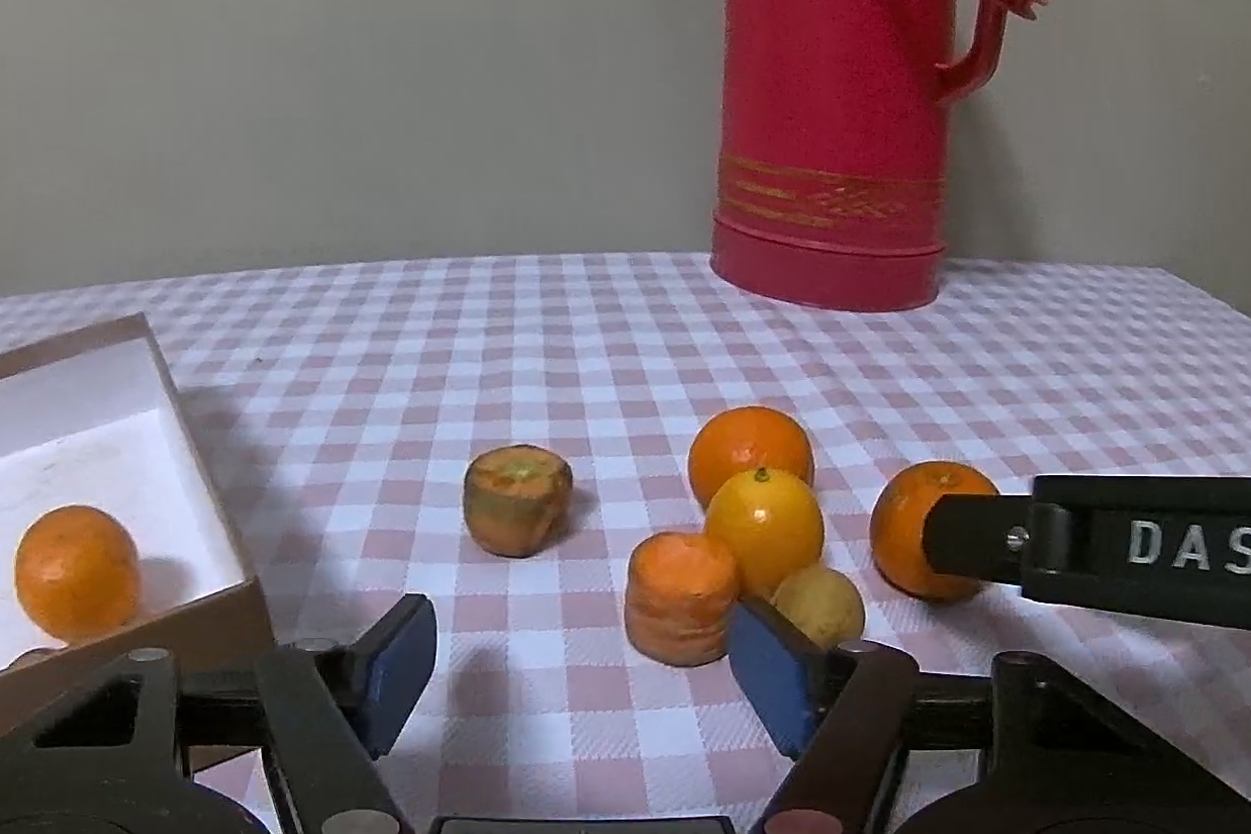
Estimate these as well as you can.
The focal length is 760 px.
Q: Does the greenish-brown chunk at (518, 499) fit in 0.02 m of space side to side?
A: no
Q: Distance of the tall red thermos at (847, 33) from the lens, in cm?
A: 34.7 cm
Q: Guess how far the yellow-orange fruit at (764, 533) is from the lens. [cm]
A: 18.6 cm
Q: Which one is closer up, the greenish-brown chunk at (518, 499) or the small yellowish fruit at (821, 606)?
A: the small yellowish fruit
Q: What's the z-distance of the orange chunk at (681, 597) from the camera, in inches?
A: 6.8 in
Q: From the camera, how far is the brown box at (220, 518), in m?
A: 0.165 m
